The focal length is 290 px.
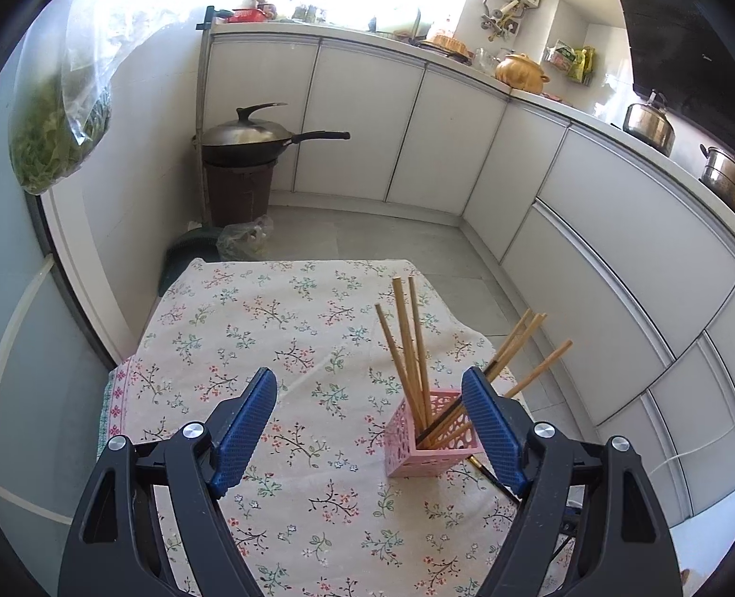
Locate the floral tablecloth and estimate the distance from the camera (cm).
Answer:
[256, 329], 40.3 cm

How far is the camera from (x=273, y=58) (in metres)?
0.720

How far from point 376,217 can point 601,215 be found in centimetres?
95.0

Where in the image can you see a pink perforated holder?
(429, 435)

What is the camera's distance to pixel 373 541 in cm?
23.7

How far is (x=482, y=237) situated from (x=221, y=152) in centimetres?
107.6

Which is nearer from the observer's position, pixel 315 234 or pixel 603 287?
pixel 603 287

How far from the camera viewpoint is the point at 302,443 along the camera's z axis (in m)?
0.309

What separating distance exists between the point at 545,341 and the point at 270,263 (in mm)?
901

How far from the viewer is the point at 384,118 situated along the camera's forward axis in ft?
3.182

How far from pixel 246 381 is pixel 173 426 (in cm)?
11.8

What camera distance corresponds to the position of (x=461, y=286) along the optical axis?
3.540 feet

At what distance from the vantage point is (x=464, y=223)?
1.363 metres

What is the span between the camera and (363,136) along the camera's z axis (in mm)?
1017

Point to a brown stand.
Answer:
[238, 195]

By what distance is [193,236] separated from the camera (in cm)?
78.3

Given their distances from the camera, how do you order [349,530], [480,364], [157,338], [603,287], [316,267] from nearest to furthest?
[349,530] → [157,338] → [480,364] → [316,267] → [603,287]

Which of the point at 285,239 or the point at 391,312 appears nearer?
the point at 391,312

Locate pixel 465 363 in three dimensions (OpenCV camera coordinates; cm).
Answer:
(16.3, 10.8, 45.7)

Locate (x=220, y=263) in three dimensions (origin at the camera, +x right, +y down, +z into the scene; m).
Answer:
(-0.271, -0.064, 0.489)
